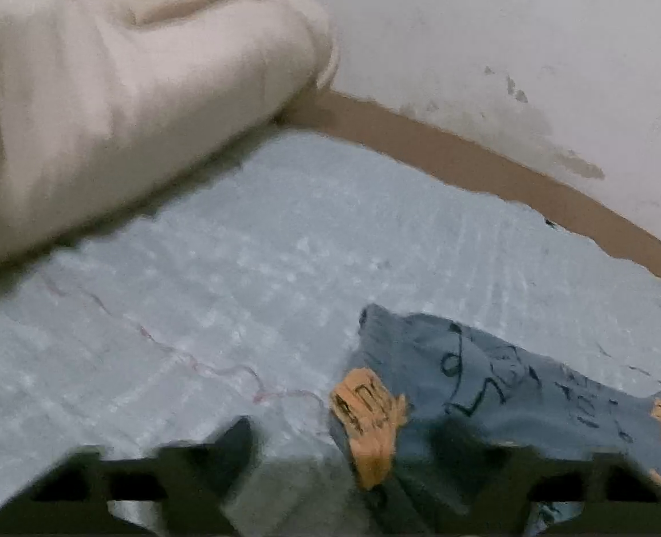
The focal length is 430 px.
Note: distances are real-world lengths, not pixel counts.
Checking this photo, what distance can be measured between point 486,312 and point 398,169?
0.997 ft

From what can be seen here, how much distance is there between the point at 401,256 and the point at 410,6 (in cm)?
121.8

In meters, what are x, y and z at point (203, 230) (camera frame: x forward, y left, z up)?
(0.323, 0.099, 0.031)

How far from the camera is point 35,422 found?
0.457ft

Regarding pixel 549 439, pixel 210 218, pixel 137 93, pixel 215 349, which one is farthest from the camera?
pixel 210 218

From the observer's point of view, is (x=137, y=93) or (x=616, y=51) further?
(x=616, y=51)

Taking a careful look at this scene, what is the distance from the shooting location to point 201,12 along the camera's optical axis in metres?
0.629

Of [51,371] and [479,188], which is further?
[479,188]

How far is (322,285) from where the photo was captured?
11.58 inches

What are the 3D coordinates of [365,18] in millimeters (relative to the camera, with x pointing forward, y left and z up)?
(1272, -107, 863)

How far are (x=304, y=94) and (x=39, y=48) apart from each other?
608 millimetres

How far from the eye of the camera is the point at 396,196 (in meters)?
0.471

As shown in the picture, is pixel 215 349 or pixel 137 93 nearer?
pixel 215 349

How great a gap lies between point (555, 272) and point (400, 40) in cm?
113.8

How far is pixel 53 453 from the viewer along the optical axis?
13.1 centimetres

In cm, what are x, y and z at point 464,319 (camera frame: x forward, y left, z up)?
(29.7, -9.7, -3.6)

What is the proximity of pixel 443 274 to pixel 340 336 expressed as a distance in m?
0.142

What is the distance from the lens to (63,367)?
17.3 centimetres

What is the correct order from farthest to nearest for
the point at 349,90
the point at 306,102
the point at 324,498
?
the point at 349,90 → the point at 306,102 → the point at 324,498

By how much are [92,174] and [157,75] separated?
99 millimetres

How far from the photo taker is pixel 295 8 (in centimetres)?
65.7

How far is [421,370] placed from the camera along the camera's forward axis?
18.6cm

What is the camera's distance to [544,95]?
3.753 ft
